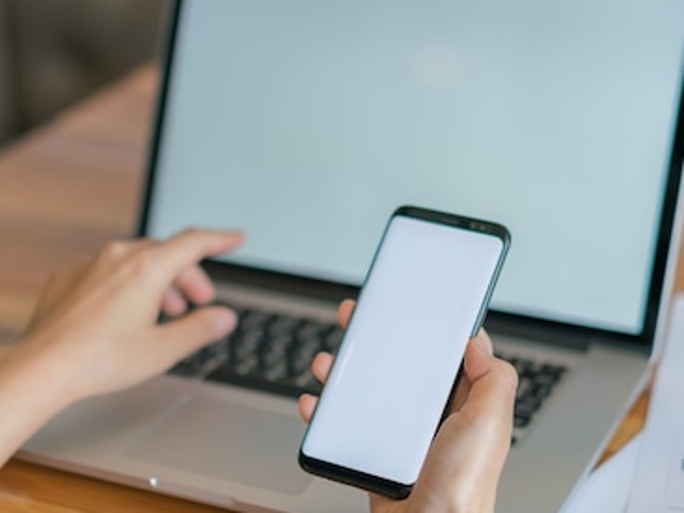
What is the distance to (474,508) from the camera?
693 millimetres

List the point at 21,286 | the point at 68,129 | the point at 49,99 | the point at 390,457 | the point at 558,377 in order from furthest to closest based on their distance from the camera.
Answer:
the point at 49,99, the point at 68,129, the point at 21,286, the point at 558,377, the point at 390,457

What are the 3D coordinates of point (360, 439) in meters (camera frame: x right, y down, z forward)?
(0.01, 0.10, 0.74)

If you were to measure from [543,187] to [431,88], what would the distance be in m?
0.11

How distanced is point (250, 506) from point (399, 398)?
12 centimetres

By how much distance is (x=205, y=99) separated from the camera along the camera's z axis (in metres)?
1.08

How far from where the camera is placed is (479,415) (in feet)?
2.32

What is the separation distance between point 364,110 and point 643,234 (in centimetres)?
23

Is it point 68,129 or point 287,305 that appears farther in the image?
point 68,129

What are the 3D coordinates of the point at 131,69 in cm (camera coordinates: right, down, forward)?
(-33, -29, 219)

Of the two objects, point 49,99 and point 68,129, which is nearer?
point 68,129

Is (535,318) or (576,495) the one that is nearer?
(576,495)

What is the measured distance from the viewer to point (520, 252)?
0.99 metres

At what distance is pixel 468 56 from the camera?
1.01m

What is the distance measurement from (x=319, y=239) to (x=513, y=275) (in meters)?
0.15

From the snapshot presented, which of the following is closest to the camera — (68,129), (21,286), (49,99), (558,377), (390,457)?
(390,457)

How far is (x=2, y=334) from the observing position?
1.02 m

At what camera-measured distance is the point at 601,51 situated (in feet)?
3.18

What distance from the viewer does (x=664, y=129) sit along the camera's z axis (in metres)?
0.94

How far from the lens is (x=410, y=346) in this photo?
2.48 feet

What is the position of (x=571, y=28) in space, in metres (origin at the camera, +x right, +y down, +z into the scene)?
(0.16, -0.16, 0.98)

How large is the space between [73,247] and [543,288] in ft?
1.33
